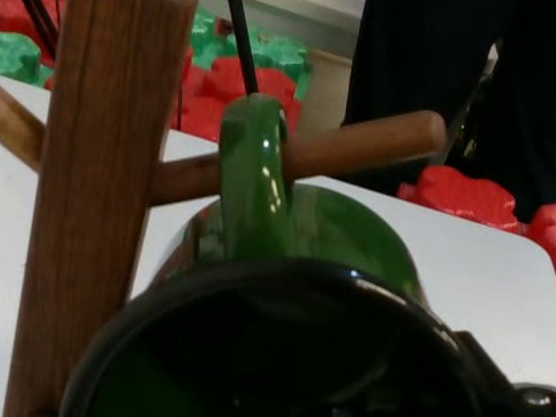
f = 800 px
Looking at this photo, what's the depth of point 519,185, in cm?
It's 114.0 centimeters away.
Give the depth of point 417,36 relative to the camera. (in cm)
It's 103.8 centimeters away.
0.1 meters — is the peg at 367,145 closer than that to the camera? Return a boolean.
false
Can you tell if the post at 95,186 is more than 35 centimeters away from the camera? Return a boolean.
false
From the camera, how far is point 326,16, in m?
1.276 meters.
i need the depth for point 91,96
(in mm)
Roughly 153 millimeters from the viewpoint.
